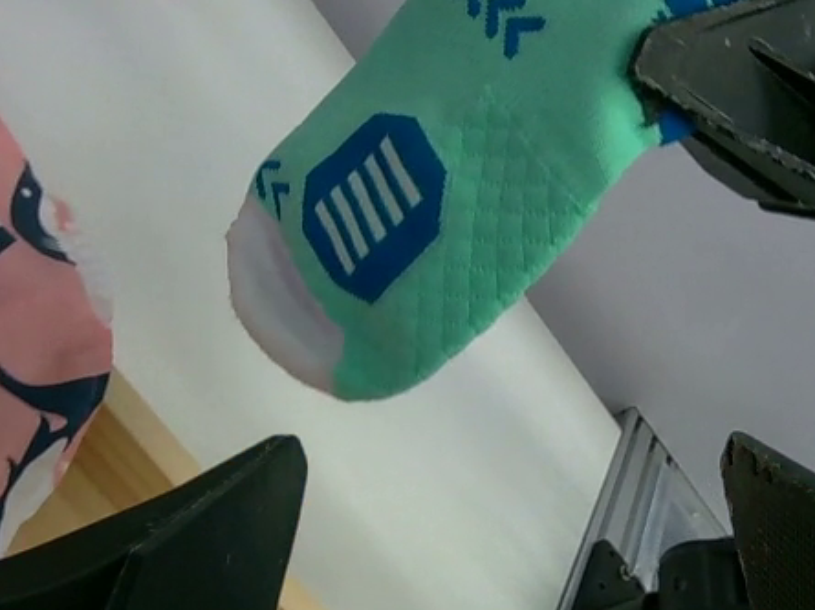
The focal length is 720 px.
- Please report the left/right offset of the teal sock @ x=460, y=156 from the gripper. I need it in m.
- left by 0.012 m
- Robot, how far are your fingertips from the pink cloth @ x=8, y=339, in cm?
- about 23.2 cm
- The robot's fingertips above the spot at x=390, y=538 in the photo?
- yes
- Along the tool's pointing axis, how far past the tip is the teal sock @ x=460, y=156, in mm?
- about 78 mm
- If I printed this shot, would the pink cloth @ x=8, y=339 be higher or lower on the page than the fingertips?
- higher
